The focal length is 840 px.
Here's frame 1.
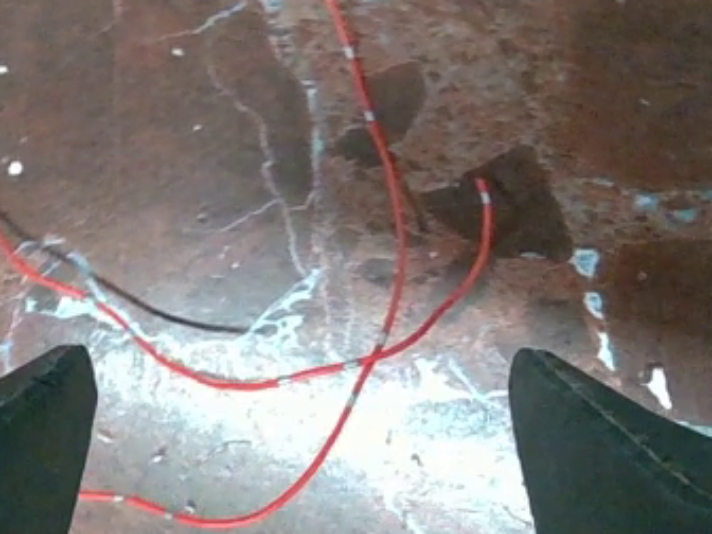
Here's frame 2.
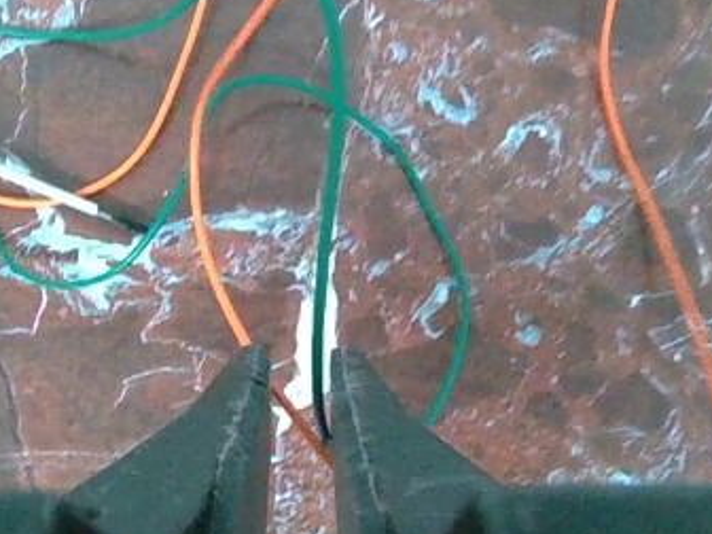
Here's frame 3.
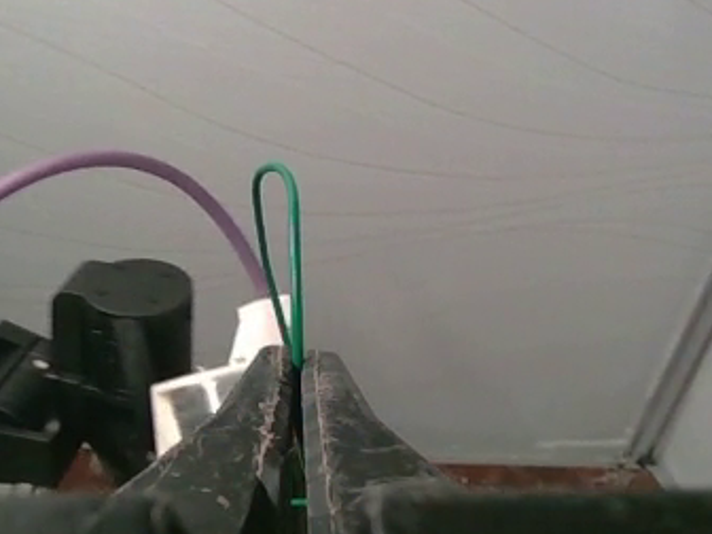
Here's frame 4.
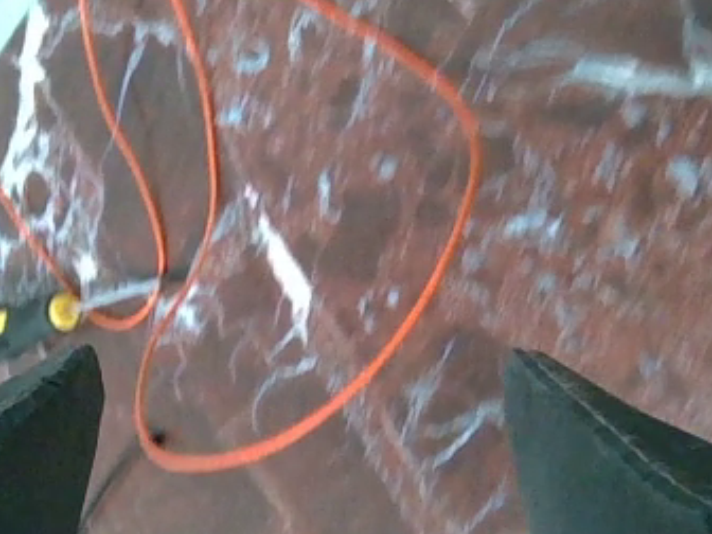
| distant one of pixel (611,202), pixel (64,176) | Pixel (64,176) |
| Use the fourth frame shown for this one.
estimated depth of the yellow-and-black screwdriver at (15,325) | 0.35m |
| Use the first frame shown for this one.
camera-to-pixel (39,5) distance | 0.20m |
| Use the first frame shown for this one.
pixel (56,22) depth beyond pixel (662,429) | 0.09m |
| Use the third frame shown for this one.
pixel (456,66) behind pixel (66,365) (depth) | 0.35m |
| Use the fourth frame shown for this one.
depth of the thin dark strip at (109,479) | 0.36m |
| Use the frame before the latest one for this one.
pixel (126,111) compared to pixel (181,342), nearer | Pixel (181,342) |
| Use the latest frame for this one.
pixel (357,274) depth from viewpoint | 0.25m |
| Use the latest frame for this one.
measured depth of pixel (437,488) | 0.25m |
